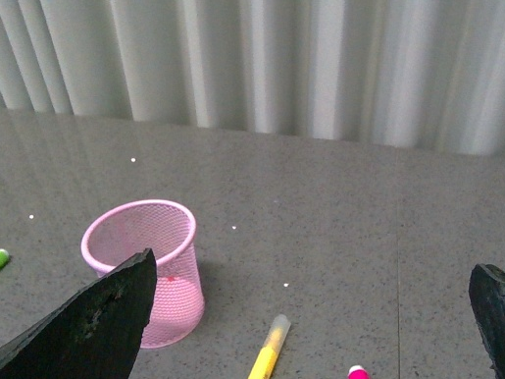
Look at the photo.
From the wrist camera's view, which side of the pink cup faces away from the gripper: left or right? left
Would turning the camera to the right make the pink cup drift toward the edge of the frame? yes
